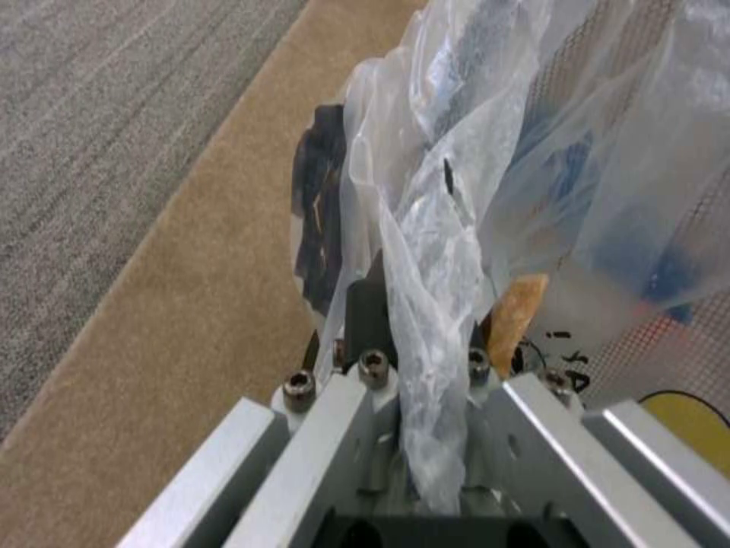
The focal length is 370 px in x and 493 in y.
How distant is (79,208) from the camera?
40.7cm

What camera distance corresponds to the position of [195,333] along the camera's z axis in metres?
0.39

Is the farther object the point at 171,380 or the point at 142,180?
the point at 142,180

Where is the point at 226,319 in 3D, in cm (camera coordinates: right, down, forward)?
(-15.0, 3.4, 40.4)

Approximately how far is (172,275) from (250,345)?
0.11m

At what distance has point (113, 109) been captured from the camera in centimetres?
47.8

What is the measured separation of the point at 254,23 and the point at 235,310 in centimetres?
44.4

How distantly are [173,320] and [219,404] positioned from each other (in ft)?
0.28

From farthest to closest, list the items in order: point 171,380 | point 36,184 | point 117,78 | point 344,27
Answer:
1. point 344,27
2. point 117,78
3. point 36,184
4. point 171,380

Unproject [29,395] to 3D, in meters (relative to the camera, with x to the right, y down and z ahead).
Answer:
(-0.296, 0.078, 0.323)

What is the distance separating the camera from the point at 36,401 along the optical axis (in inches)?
12.50

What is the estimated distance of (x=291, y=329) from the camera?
0.42 metres

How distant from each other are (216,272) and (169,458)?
158mm

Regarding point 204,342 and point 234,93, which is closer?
point 204,342

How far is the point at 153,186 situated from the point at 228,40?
270 mm

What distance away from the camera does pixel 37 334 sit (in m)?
0.34

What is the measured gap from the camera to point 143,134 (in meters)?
0.48

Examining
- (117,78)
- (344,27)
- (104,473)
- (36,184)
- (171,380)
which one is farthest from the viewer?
(344,27)

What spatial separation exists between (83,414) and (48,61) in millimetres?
378

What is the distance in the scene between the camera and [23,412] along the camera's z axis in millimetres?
316

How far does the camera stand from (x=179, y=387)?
359mm

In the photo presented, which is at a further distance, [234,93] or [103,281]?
[234,93]

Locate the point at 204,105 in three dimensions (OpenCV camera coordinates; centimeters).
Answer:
(-23.2, -18.6, 53.1)
